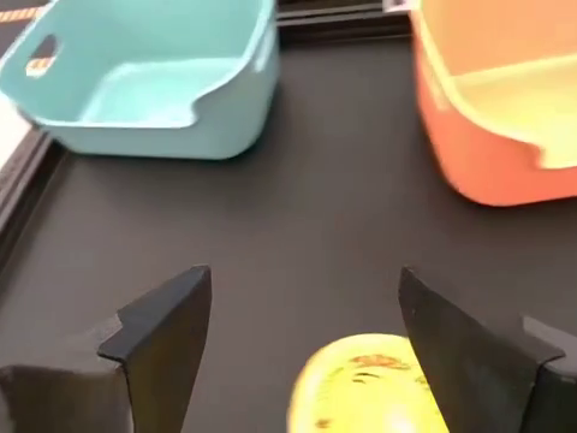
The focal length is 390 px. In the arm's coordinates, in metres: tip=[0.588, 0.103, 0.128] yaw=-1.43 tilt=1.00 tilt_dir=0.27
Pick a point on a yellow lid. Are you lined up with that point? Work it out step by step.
Yellow lid: at (361, 390)
Spot straight below the gripper: (336, 390)
Offset right in the picture ≈ 0.012 m
Offset up in the picture ≈ -0.022 m
Picture right, in the arm's axes = (cos(yaw), sin(yaw)) = (cos(-1.43), sin(-1.43)) = (0.140, -0.990)
Picture up, in the arm's axes = (-sin(yaw), cos(yaw)) = (0.990, 0.140)
Move = offset right × picture right + offset up × picture up = 0.012 × (0.140, -0.990) + (-0.022) × (0.990, 0.140) = (-0.020, -0.015) m
New position = tip + move = (0.588, 0.103) + (-0.020, -0.015) = (0.568, 0.088) m
Length of the move = √((-0.020)² + (-0.015)²) = 0.025 m
Lined up (within 0.02 m)? 0.025 ≥ 0.02, so no
